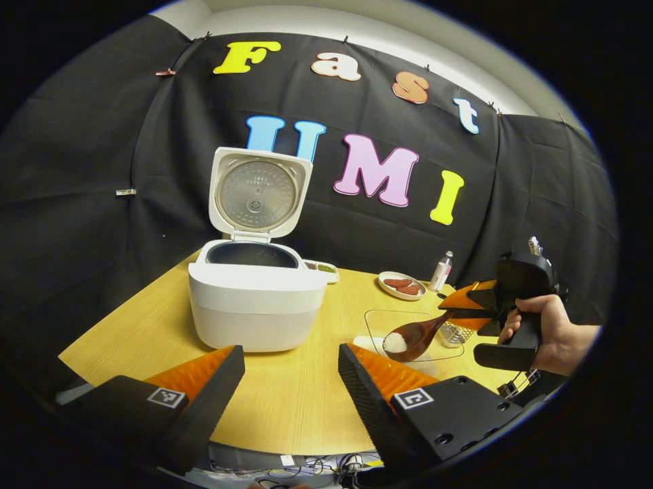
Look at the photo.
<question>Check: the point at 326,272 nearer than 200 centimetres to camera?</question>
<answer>yep</answer>
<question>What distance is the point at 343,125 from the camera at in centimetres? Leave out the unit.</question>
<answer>75.6</answer>
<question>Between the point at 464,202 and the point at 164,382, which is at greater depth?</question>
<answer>point at 464,202</answer>
